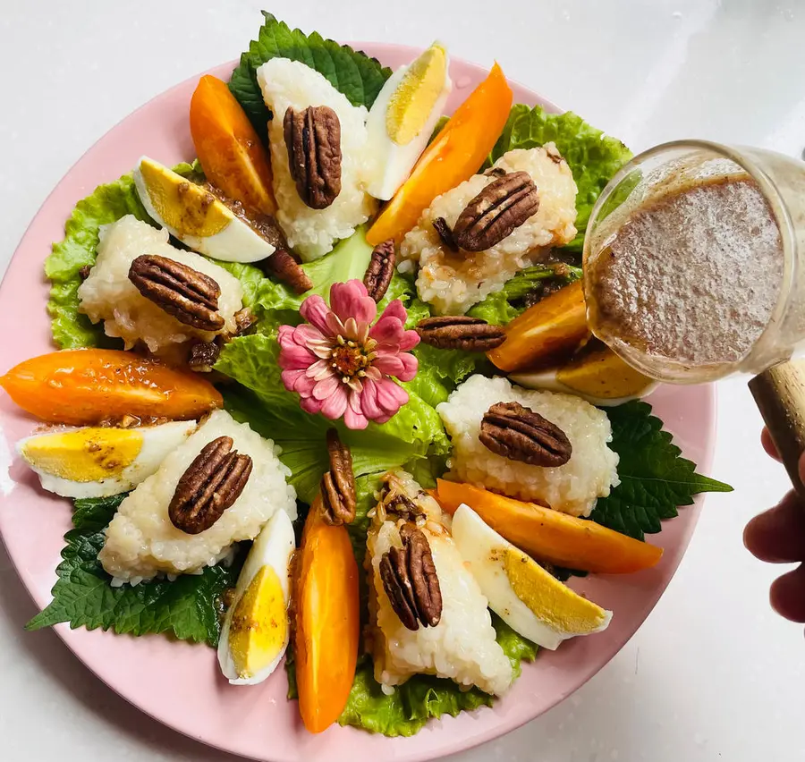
Input: What's the camera depth reading for the persimmon wedge at pixel x=326, y=621? Answer in mm. A rough figure will do.
Output: ~355 millimetres
Input: The hard-boiled egg slice at pixel x=101, y=456 — how long is it? Answer in mm. A rough figure will do.
Output: ~52 millimetres
Input: The hard-boiled egg slice at pixel x=101, y=456 — how wide is it in reality? Answer in mm. A rough figure will do.
Output: ~21 millimetres
Input: Width across the white rice ball at pixel x=456, y=623, please. Answer in mm. A rough figure will do.
Output: ~37 millimetres
Input: How wide is the pecan half at pixel x=412, y=579 where the fingers would close on it? Answer in mm. A rough figure will do.
Output: ~17 millimetres
